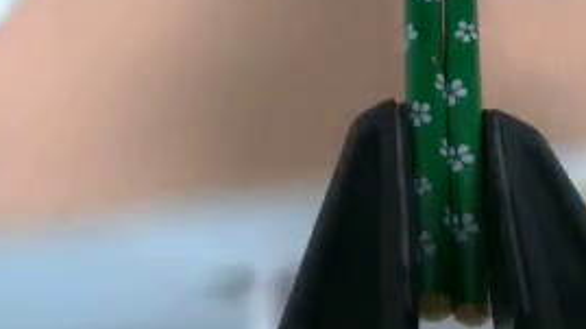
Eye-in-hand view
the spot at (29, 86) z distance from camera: 27.8cm
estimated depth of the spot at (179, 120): 25.2cm
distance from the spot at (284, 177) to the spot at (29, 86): 11.0cm
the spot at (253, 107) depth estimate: 24.4cm
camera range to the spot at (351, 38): 24.1cm
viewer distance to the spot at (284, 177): 23.2cm
